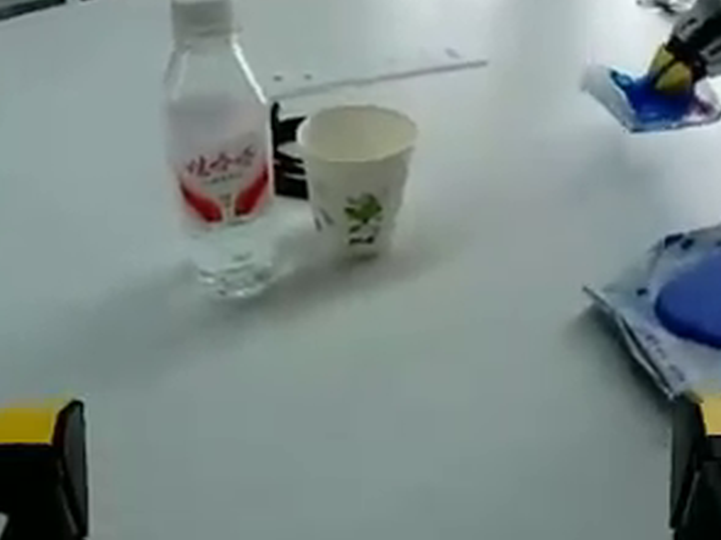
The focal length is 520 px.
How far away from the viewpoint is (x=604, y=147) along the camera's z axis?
454mm

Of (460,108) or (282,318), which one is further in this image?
(460,108)

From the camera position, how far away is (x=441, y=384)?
270 millimetres

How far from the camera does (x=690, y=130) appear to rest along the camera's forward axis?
493mm

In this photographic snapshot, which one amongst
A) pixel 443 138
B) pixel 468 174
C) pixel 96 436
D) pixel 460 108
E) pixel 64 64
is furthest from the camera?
pixel 64 64

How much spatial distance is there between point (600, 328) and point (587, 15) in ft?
2.486

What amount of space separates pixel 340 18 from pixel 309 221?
46.7cm

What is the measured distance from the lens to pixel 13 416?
0.090 meters

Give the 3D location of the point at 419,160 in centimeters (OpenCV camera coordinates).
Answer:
(4.9, -9.1, 42.4)

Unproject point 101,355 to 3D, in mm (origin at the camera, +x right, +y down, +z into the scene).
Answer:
(-147, 54, 268)

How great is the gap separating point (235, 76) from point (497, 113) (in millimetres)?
342

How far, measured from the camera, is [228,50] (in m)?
0.215

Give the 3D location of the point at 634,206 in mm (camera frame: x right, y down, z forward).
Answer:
(228, -46, 387)

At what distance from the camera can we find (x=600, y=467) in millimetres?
231

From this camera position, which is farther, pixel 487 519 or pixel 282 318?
pixel 282 318

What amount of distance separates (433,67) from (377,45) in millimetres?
91

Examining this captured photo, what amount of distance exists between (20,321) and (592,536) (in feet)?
1.119

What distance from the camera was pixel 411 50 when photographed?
23.80 inches

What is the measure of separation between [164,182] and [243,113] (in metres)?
0.190

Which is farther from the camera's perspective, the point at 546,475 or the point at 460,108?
the point at 460,108

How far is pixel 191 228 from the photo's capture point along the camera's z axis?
0.871 feet

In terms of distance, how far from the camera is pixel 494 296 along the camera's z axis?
1.036 ft

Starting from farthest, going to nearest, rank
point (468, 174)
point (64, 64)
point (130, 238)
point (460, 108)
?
point (64, 64), point (460, 108), point (468, 174), point (130, 238)
